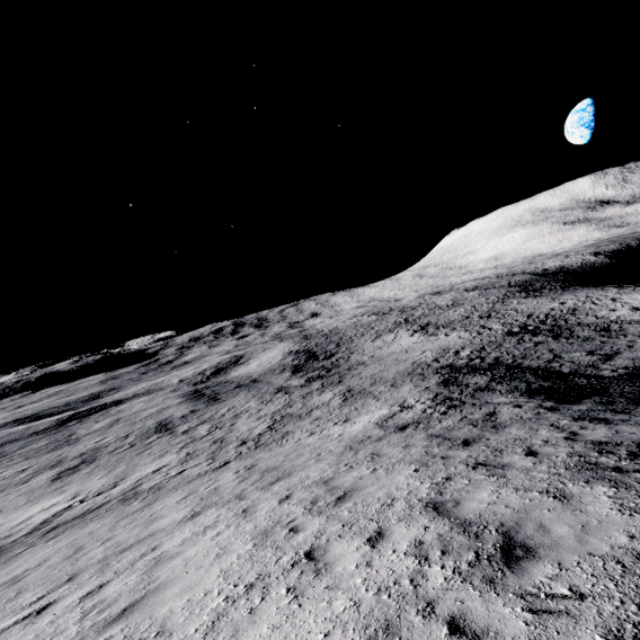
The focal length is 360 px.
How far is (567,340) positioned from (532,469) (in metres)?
28.6

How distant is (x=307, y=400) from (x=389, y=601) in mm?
25721

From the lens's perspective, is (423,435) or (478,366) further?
(478,366)

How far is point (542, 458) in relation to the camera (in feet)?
22.7

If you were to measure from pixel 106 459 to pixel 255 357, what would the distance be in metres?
44.3

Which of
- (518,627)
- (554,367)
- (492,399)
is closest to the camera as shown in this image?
(518,627)

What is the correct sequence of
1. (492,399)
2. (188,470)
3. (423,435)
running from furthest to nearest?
1. (188,470)
2. (492,399)
3. (423,435)

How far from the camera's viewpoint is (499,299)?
2443 inches

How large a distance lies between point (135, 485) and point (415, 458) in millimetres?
15281

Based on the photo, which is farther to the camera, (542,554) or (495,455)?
(495,455)

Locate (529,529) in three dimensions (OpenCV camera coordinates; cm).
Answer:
(265, 266, 439)

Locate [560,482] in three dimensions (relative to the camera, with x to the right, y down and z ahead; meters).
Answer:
(3.80, 2.59, 5.49)

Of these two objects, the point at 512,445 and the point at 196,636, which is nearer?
the point at 196,636

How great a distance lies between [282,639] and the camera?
3.69 m

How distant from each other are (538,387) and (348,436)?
991 centimetres

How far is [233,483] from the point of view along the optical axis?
1248cm

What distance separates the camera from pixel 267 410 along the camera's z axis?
29057 millimetres

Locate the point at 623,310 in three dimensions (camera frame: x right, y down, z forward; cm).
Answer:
(2989, -80, 3471)

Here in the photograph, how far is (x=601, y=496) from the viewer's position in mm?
4727

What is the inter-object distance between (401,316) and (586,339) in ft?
144

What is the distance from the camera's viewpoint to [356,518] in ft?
20.7

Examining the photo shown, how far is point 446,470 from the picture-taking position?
7.58 m

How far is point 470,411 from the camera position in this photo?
14.5 m
